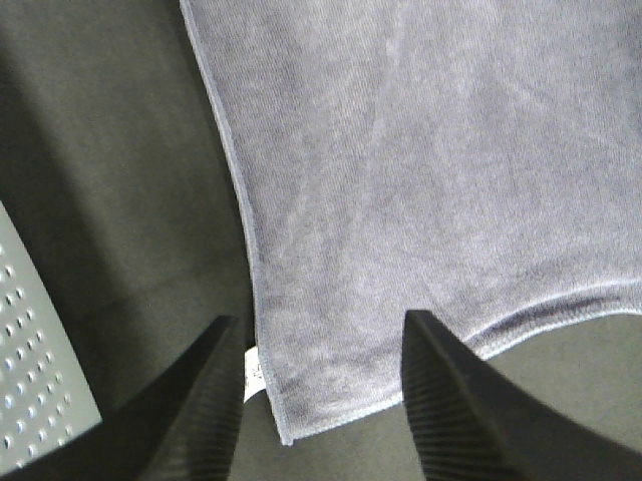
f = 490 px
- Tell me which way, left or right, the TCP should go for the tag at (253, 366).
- Left.
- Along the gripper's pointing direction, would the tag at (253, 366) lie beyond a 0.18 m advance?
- No.
